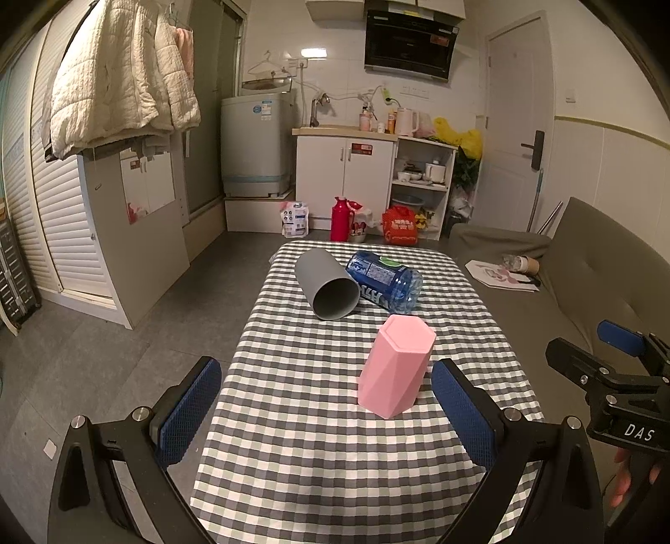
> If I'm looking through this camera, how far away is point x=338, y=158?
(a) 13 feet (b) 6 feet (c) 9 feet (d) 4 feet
(b)
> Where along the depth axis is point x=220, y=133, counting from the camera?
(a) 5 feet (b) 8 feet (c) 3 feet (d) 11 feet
(a)
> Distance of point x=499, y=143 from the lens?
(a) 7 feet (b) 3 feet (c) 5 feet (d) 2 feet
(c)
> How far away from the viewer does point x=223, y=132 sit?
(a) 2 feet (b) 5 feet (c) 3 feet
(b)
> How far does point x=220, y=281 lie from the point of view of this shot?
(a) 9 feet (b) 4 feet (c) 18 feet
(b)
